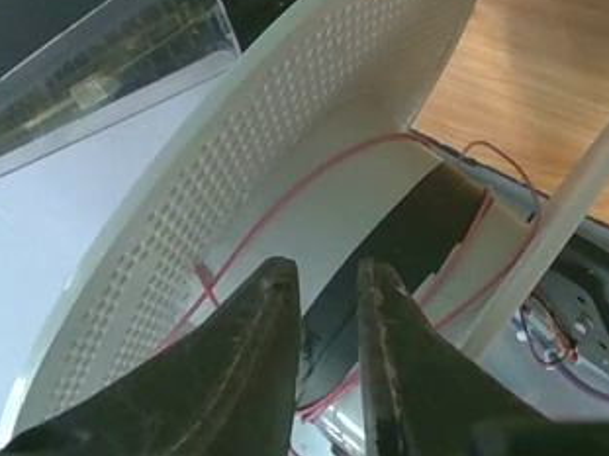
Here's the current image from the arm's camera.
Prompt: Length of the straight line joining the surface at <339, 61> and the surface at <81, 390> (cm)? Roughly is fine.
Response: 9

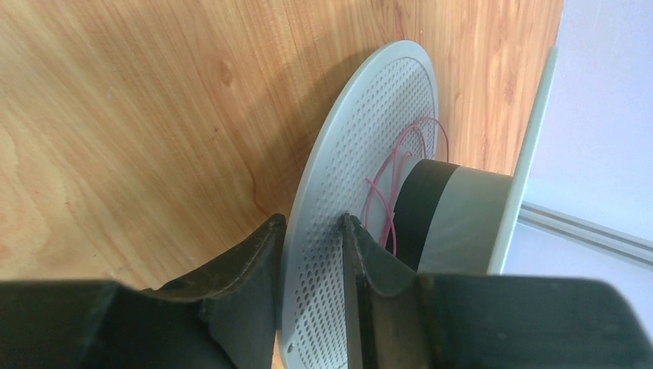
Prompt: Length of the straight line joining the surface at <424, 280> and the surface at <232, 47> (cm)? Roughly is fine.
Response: 12

